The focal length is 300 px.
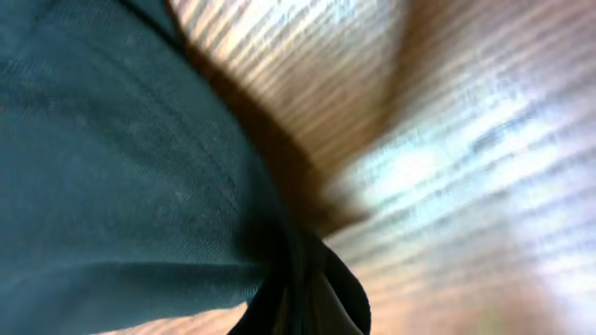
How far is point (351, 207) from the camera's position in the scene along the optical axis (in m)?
0.105

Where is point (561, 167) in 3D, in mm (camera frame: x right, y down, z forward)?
(71, 0, 80)

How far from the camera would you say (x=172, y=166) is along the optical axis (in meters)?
0.104

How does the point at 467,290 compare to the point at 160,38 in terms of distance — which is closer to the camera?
the point at 160,38

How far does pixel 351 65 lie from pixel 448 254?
7.7cm

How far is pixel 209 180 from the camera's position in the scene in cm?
10.5

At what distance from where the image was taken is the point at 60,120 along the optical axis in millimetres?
103

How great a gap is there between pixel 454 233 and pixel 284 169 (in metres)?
0.061

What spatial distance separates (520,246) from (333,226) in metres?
0.061

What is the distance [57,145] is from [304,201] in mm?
93

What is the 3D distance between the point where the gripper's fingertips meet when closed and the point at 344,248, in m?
0.031

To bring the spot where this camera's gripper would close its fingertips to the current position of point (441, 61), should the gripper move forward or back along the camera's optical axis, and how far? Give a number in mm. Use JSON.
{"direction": "back", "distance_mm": 23}

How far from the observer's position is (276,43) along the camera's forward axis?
0.258 feet

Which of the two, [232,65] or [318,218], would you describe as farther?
[318,218]

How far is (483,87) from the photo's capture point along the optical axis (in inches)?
2.88

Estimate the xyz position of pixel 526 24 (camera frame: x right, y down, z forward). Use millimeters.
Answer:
(49, -30, 64)

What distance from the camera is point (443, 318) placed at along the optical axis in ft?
0.427

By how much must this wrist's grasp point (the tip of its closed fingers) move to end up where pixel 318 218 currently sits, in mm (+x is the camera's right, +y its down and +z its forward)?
(9, -15, 18)

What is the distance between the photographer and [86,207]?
122 mm

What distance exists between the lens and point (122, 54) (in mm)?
88

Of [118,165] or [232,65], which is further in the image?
[118,165]

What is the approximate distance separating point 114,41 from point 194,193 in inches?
2.09

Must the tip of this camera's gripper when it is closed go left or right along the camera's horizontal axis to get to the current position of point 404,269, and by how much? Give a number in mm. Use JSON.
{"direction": "right", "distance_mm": 43}

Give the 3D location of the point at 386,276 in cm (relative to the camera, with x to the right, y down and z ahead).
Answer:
(3.7, 4.5, 12.3)

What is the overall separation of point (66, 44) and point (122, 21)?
2.1 cm
